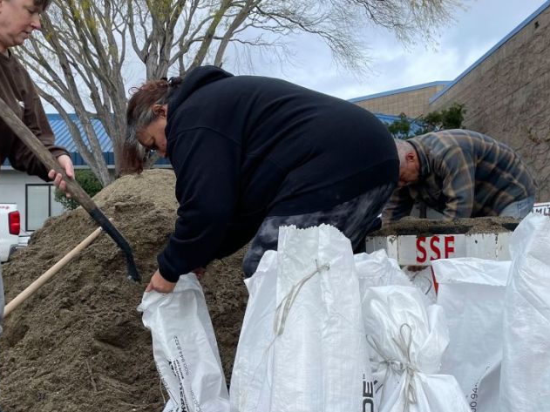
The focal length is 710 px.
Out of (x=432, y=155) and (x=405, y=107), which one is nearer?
(x=432, y=155)

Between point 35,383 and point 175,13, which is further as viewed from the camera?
point 175,13

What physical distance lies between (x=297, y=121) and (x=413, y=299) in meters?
0.70

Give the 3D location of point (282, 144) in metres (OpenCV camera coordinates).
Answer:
(0.02, -0.20, 2.27)

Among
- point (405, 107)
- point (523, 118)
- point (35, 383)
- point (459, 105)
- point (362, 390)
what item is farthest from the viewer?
point (405, 107)

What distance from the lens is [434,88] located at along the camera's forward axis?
1883 cm

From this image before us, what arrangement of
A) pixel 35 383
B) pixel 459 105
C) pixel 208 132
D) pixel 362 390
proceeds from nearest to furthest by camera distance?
pixel 362 390 → pixel 208 132 → pixel 35 383 → pixel 459 105

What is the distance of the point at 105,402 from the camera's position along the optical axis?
293 centimetres

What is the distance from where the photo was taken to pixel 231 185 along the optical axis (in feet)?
7.28

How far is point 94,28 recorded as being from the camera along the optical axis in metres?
10.9

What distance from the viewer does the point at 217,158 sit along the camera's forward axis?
221 centimetres

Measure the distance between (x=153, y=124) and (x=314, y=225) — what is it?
27.7 inches

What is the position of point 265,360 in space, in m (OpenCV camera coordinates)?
(-0.03, 0.41, 1.89)

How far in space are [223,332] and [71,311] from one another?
76 centimetres

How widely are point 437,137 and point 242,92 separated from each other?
81.0 inches

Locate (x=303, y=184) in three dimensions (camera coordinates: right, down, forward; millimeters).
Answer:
(88, -68, 2239)

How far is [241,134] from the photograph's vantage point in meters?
2.28

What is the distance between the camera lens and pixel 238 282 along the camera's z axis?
144 inches

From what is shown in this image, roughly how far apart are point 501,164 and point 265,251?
2.40m

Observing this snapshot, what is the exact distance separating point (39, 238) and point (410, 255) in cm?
272

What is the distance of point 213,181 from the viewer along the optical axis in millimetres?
2181

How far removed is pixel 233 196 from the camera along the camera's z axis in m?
2.22
